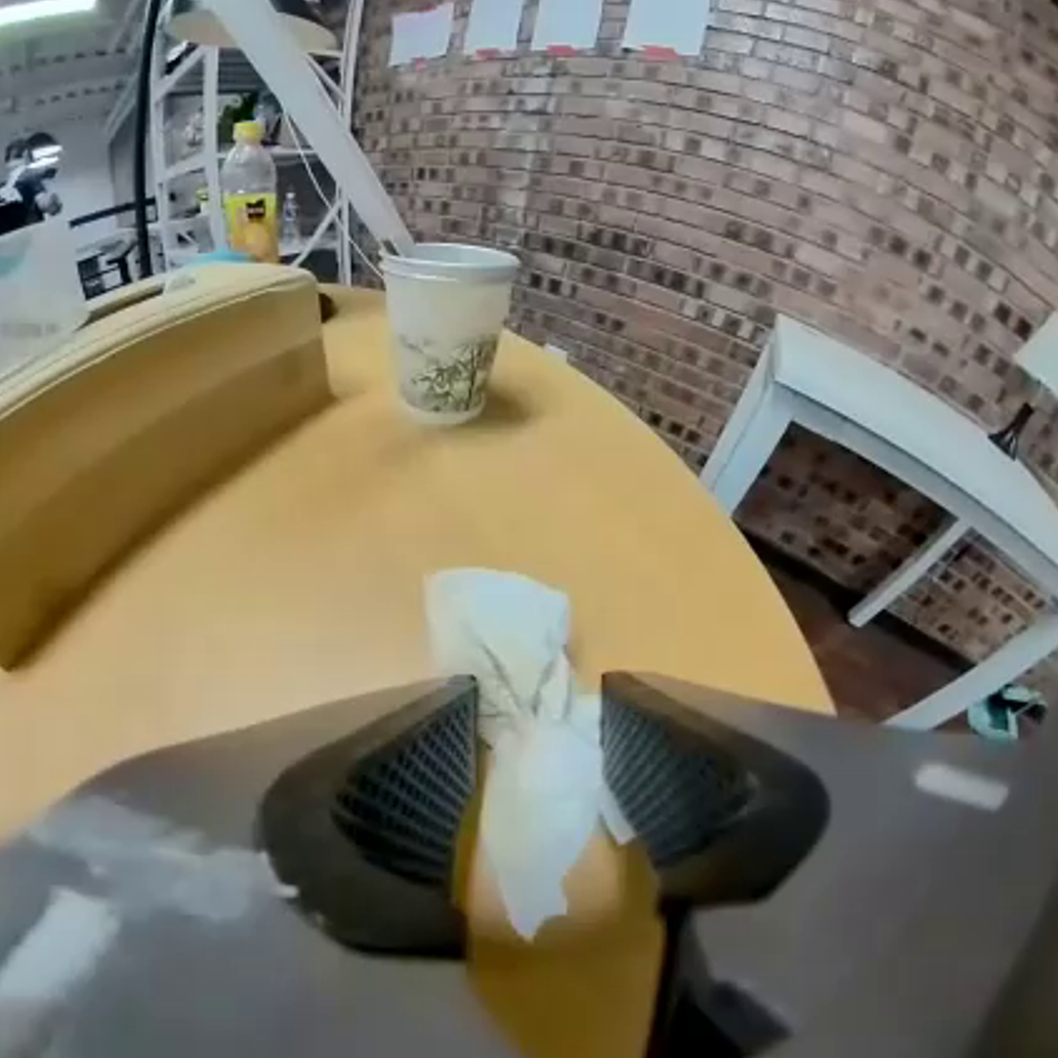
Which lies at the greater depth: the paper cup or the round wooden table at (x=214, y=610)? the paper cup
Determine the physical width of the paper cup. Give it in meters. approximately 0.062m
